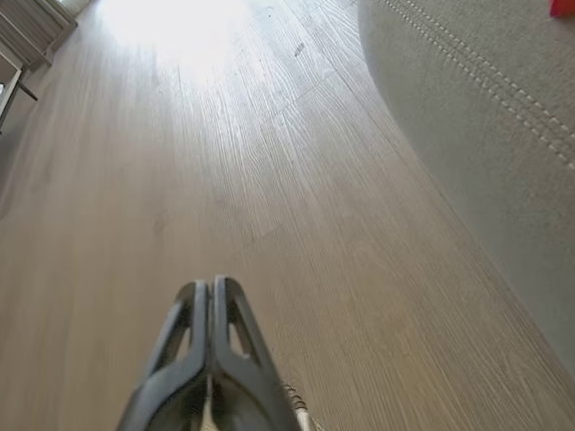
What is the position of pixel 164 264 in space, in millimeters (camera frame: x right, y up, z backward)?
(-229, -91, -899)

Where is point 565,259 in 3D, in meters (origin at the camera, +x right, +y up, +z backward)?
(0.123, -0.020, -0.243)

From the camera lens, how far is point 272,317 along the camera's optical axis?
2.266 feet

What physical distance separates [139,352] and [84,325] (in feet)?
0.673

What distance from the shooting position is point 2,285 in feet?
4.188

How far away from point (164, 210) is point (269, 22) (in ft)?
1.830

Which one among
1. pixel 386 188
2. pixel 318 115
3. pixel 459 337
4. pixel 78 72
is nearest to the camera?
pixel 459 337

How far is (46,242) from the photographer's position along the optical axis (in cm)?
126.1

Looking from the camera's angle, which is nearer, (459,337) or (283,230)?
(459,337)

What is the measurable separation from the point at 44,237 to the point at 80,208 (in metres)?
0.151

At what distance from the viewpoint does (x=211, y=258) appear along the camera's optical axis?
0.834 meters

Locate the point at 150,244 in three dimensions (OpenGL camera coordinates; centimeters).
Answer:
(-27.6, -5.8, -96.8)

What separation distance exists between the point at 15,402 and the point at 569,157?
103.7 centimetres

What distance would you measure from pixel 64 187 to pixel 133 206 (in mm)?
458

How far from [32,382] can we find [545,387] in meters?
0.876

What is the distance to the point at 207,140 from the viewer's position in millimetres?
1074

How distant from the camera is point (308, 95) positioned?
0.949 meters

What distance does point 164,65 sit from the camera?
1.490 meters

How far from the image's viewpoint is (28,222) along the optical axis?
1433mm

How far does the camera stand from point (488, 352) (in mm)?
524

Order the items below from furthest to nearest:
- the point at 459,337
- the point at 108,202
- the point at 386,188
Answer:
the point at 108,202, the point at 386,188, the point at 459,337

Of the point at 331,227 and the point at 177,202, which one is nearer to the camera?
the point at 331,227

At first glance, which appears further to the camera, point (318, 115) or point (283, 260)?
point (318, 115)
